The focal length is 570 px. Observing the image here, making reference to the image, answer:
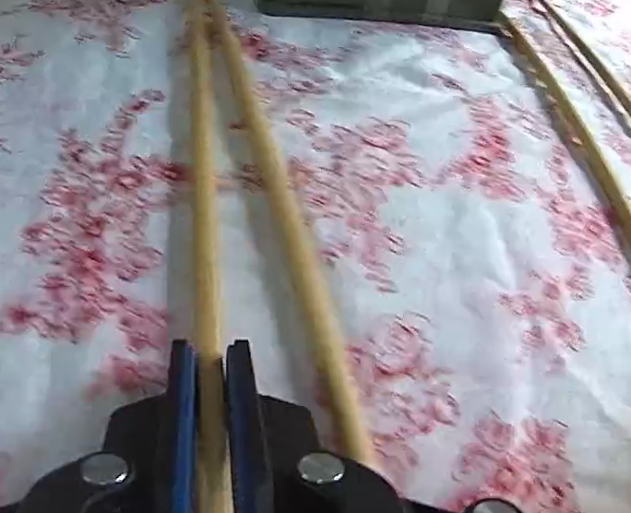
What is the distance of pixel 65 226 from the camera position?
143mm

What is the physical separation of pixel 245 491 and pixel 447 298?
3.87 inches

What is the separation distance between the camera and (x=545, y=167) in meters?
0.206

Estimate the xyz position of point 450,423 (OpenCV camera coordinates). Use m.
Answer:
(0.035, 0.042, 0.136)

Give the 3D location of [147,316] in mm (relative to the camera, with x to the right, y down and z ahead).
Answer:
(-41, 15, 134)

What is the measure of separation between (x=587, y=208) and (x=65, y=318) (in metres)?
0.182

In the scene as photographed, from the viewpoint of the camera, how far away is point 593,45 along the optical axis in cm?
29.2

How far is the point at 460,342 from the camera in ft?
0.495

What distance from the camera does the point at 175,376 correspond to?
0.103 meters

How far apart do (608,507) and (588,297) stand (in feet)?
0.225

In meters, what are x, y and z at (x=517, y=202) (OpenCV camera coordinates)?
(0.071, -0.018, 0.190)

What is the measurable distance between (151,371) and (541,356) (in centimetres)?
10.8

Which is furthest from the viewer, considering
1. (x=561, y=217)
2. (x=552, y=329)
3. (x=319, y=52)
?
(x=319, y=52)

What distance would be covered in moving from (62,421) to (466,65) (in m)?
0.213

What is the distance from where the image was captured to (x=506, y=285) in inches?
6.55

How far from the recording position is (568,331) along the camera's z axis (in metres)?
0.162

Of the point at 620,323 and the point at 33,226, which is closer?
the point at 33,226

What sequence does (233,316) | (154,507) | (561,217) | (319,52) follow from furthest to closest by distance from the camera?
(319,52)
(561,217)
(233,316)
(154,507)

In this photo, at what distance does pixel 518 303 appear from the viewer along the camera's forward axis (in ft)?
0.537

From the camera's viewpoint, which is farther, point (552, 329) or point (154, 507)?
point (552, 329)

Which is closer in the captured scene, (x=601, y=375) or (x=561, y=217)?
(x=601, y=375)

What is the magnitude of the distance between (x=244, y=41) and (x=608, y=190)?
6.18 inches

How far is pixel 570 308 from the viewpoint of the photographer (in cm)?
16.7
